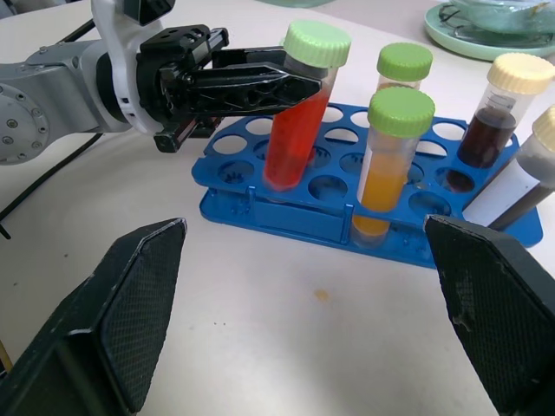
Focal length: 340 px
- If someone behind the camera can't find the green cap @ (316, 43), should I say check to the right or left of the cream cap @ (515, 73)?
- left
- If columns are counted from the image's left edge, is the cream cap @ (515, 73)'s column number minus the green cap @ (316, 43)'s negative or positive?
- positive
